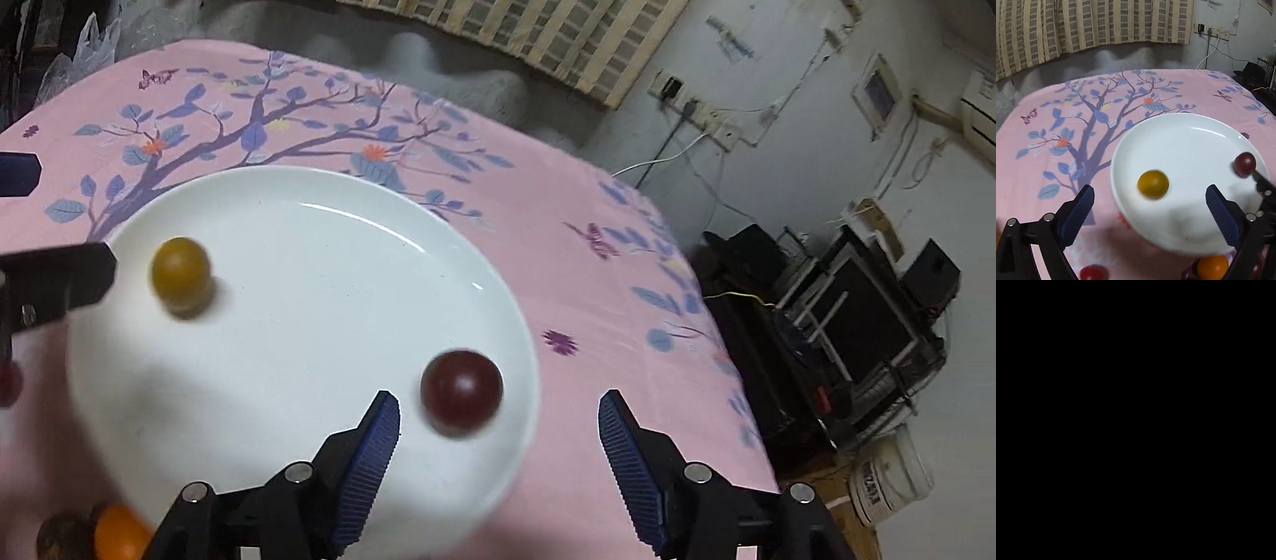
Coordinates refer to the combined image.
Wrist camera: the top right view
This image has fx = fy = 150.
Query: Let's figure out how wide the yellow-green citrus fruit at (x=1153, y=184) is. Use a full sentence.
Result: The physical width of the yellow-green citrus fruit at (x=1153, y=184) comes out to 3.9 cm.
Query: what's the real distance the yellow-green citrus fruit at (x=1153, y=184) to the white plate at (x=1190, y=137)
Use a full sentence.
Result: The yellow-green citrus fruit at (x=1153, y=184) and the white plate at (x=1190, y=137) are 13.8 cm apart.
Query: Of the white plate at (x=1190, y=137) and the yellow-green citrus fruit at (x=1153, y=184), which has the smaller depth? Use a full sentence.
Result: In the comparison between the white plate at (x=1190, y=137) and the yellow-green citrus fruit at (x=1153, y=184), the closer to the camera is the yellow-green citrus fruit.
